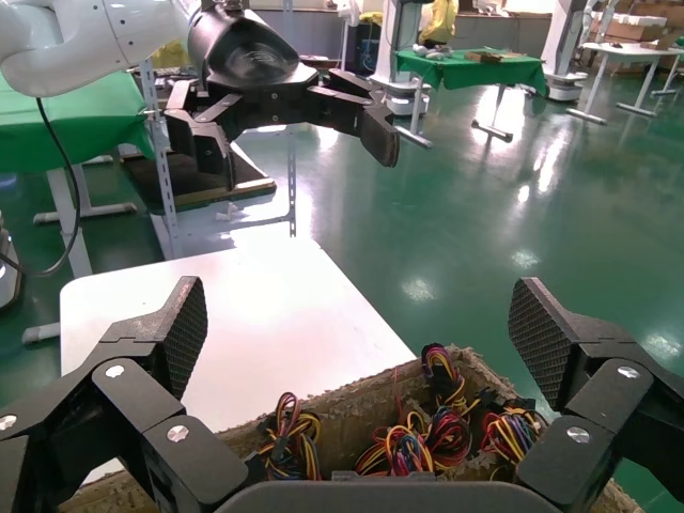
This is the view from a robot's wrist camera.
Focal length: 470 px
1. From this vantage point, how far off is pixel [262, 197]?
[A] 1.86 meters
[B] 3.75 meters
[A] 1.86 meters
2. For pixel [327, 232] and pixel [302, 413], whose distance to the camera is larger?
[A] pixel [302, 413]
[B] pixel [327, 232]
[B] pixel [327, 232]
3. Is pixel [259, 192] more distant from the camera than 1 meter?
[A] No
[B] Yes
[B] Yes
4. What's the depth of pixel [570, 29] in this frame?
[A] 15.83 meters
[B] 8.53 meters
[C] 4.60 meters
[C] 4.60 meters
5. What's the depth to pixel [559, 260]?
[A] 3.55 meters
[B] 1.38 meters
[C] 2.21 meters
[C] 2.21 meters
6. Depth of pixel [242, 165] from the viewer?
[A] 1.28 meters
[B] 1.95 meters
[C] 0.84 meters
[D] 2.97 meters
[B] 1.95 meters
